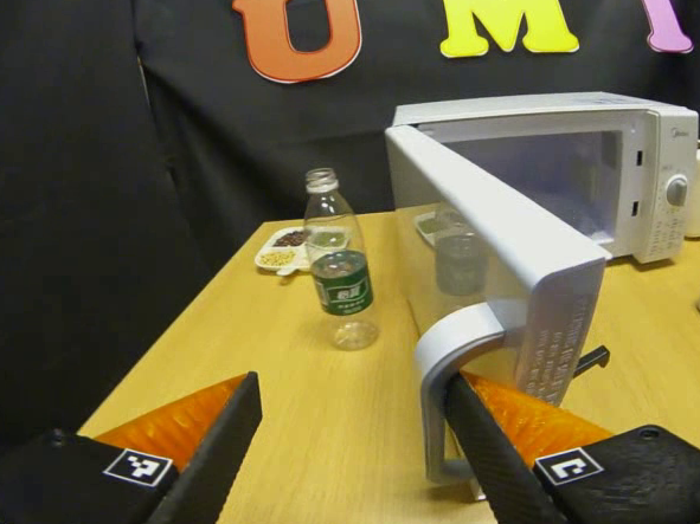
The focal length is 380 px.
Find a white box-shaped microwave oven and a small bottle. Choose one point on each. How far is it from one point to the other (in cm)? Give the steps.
White box-shaped microwave oven: pixel (588, 148), depth ≈ 46.5 cm
Small bottle: pixel (335, 240), depth ≈ 34.6 cm
Difference across the image ≈ 37.4 cm
Depth difference = 46.5 - 34.6 = 11.9 cm
Distance = sqrt(difference across the image^2 + depth difference^2) = sqrt(37.4^2 + 11.9^2) = 39.2 cm
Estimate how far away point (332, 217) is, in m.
0.342
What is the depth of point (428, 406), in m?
0.134
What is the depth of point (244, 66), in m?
0.746
